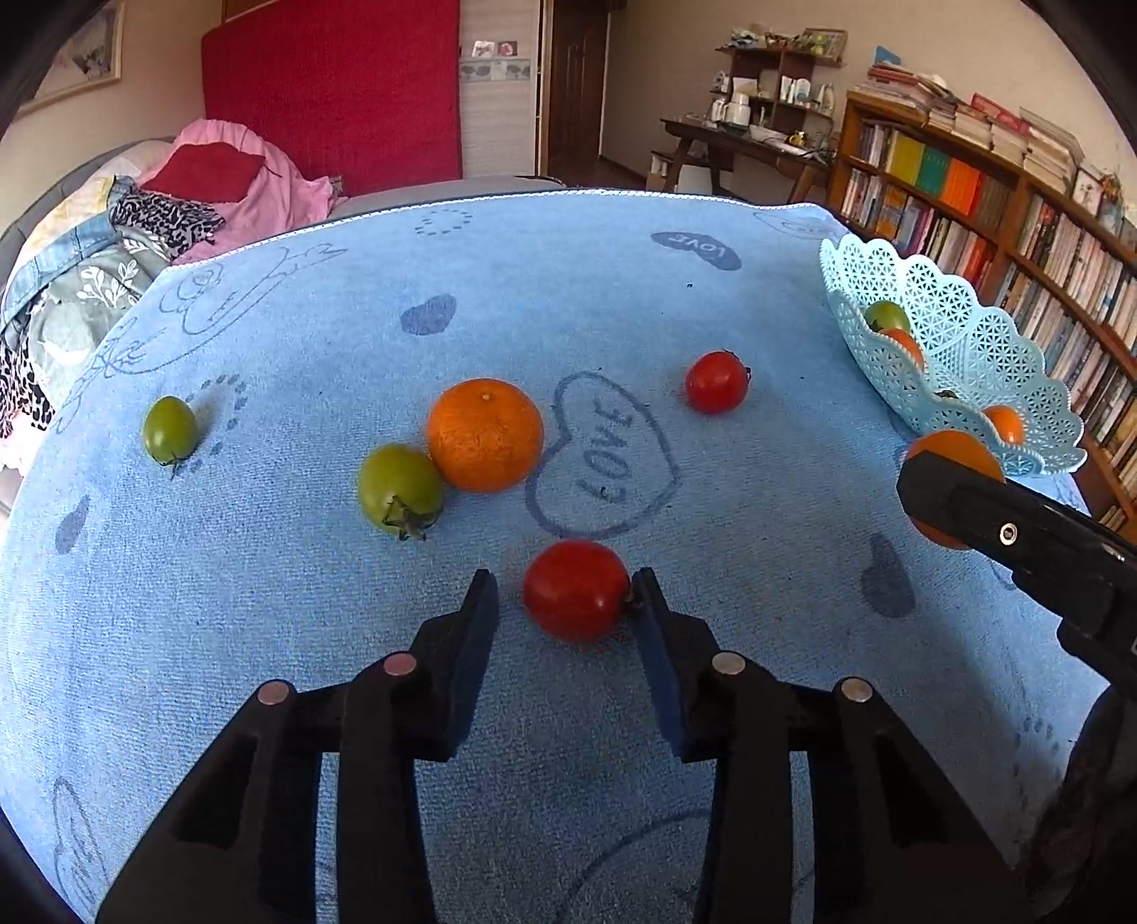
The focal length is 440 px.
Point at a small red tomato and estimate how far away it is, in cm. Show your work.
Pixel: (578, 582)
Edge pixels: (525, 574), (622, 605)
Apparent span = √((622 - 525)² + (605 - 574)²) = 102 px
Physical span ≈ 2.7 cm
Depth = focal length × physical span / apparent span = 440 × 2.7 / 102 = 11.6 cm
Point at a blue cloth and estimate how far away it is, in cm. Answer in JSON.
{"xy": [211, 608], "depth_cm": 10.8}
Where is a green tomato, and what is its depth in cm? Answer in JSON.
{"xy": [400, 482], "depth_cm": 12.5}
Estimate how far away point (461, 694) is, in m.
0.076
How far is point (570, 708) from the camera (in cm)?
10.8
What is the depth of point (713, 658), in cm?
7.7
